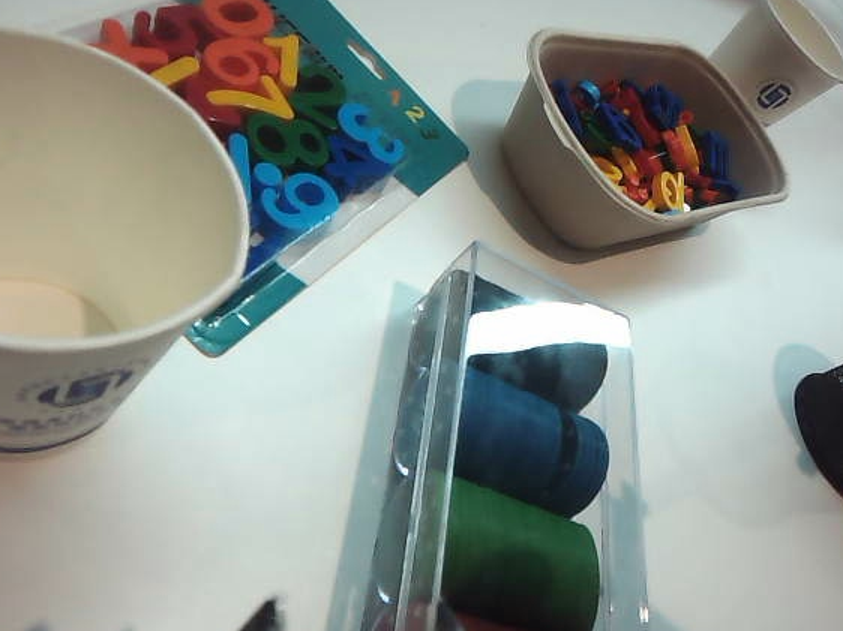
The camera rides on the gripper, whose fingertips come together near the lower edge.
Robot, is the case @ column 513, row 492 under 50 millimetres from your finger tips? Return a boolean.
False
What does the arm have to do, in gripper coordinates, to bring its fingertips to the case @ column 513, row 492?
Right: 38 millimetres / down: 64 millimetres / forward: 105 millimetres
